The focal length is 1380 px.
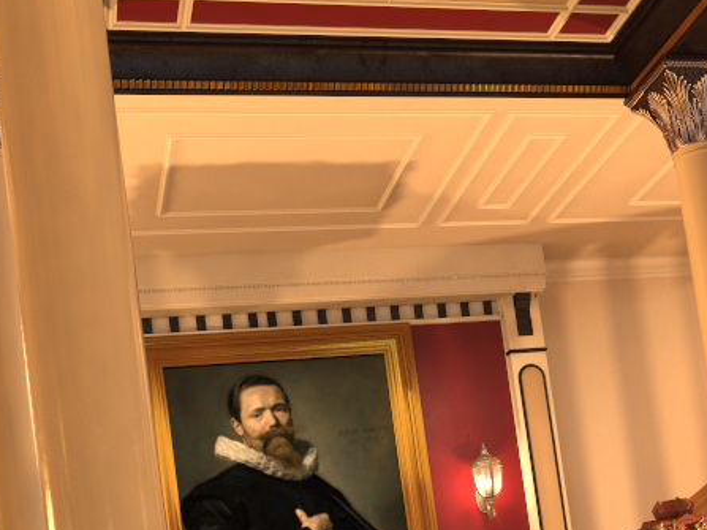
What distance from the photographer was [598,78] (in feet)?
30.6

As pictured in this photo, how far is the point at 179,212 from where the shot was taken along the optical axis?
11.8m

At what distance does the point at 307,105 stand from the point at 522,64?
1.64 metres

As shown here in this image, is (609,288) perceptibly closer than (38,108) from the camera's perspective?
No

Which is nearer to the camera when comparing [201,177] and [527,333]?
[201,177]

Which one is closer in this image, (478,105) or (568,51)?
(568,51)

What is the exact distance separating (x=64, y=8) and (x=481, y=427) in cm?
890

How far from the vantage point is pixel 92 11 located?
4.88m

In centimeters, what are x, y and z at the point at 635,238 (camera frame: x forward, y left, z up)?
(1362, -272, 31)

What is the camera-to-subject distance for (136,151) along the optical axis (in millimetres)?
10572

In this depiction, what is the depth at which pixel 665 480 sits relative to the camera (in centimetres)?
1358

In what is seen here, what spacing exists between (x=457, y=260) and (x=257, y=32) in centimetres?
489

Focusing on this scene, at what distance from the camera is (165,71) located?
28.7ft

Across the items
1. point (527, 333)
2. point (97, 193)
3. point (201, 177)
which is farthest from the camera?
point (527, 333)

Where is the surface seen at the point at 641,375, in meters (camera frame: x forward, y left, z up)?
(13.90, -2.89, -1.06)

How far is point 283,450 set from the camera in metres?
12.7

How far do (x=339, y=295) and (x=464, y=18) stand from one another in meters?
4.51

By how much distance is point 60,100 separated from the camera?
15.4ft

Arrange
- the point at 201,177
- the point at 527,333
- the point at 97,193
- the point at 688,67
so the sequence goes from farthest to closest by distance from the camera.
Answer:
the point at 527,333
the point at 201,177
the point at 688,67
the point at 97,193

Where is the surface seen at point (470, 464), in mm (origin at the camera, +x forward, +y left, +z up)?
(12752, -1057, -1804)

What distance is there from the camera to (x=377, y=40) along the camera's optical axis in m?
8.96

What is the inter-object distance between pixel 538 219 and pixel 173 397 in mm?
3607

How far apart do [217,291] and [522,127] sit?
337 centimetres
